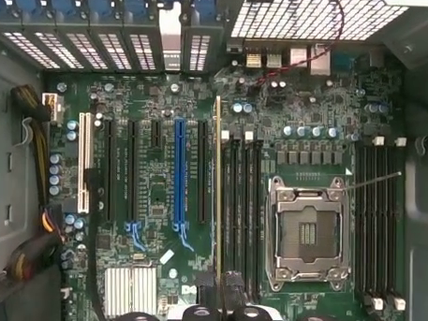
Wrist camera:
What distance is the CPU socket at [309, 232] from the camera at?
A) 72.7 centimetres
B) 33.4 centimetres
B
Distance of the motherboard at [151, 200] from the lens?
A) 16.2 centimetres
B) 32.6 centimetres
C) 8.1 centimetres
B
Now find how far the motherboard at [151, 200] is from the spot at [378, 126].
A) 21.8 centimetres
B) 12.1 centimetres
A
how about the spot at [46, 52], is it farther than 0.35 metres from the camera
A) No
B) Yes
A
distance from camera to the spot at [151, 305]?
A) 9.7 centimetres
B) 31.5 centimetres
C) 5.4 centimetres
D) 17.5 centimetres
B
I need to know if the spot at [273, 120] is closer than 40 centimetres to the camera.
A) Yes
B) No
A
